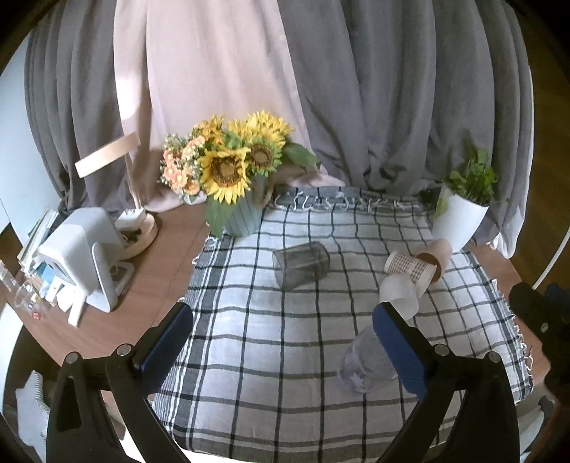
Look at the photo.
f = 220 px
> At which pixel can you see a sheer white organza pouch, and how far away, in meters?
not in the image
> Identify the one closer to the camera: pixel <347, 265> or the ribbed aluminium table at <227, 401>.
ribbed aluminium table not visible
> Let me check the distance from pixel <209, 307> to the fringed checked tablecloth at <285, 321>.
0.139 meters
